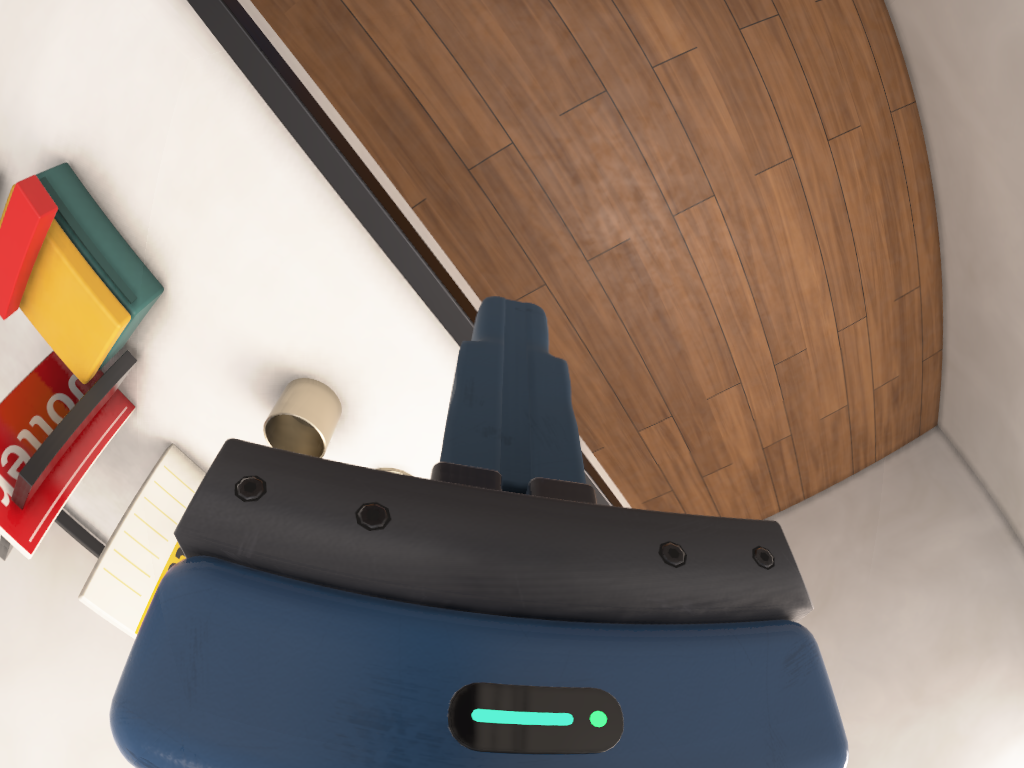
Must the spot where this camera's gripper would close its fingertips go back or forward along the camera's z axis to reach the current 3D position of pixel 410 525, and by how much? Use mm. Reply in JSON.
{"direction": "back", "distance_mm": 93}

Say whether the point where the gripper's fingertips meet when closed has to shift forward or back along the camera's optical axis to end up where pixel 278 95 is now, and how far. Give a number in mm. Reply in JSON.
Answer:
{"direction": "forward", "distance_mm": 82}

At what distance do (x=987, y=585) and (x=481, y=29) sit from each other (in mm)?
2420

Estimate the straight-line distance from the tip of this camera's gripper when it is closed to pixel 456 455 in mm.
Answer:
73

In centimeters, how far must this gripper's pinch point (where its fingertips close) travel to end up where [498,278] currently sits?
114.3

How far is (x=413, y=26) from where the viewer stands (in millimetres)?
873

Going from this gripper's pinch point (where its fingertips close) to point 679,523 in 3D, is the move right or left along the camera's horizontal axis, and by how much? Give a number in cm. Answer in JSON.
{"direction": "right", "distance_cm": 2.9}

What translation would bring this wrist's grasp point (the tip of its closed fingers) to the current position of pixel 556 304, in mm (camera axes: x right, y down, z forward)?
(125, -205, 1155)

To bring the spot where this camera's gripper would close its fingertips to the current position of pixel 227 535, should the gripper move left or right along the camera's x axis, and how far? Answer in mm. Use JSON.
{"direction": "left", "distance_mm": 34}

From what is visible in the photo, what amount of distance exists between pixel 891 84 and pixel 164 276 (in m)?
1.648

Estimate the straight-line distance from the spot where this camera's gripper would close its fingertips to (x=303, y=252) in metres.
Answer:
0.257

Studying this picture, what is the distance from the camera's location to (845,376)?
4.722 ft

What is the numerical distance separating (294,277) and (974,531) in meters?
2.279

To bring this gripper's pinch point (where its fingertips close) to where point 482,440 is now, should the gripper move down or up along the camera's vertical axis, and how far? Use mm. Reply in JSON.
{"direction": "down", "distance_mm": 26}

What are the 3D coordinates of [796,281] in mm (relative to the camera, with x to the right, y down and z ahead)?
(855, -308, 1239)

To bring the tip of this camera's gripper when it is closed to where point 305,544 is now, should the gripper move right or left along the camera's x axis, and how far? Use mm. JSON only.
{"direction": "left", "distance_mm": 24}

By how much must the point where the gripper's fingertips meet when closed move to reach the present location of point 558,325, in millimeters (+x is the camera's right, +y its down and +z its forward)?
(134, -151, 1194)

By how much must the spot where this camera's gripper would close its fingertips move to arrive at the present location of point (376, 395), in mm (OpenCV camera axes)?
(-119, 25, 263)

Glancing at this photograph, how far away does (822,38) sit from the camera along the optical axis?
818 millimetres

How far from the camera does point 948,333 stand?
127.2 cm
